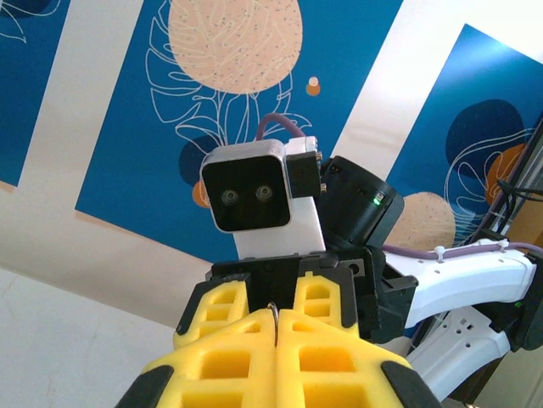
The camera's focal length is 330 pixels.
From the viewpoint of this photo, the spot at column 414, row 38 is 61.2 cm away.
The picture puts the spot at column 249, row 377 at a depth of 6.2 cm.
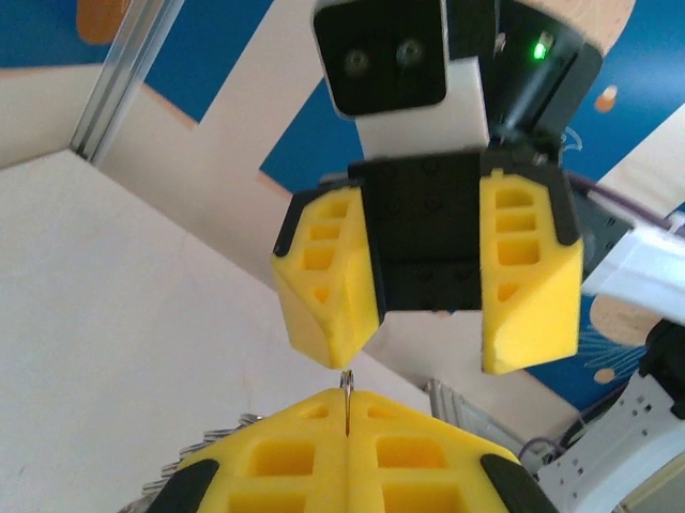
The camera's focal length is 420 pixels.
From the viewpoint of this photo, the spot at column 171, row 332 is 49.0 cm away.
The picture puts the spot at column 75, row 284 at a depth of 45.3 cm.
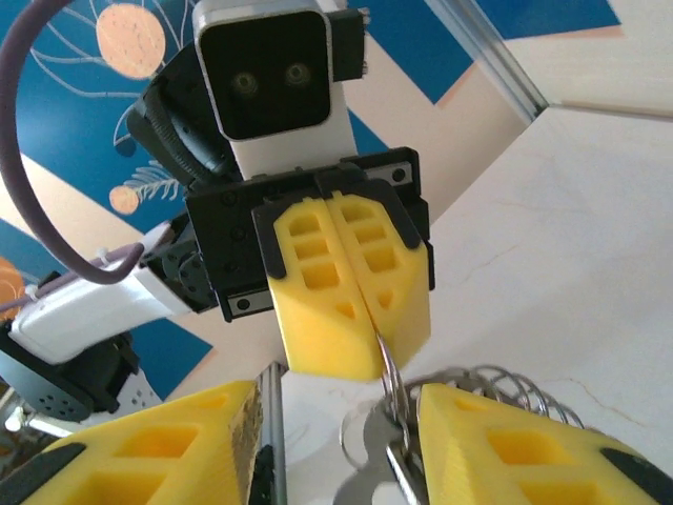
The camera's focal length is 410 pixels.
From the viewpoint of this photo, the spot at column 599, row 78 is 55.3 cm away.
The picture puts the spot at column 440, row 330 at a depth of 57.0 cm.
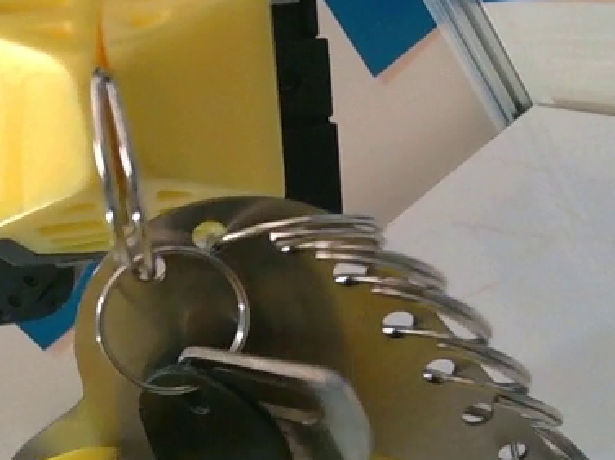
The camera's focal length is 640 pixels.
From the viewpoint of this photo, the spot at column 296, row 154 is 15.4 cm away.
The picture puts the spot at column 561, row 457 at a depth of 10.1 cm.
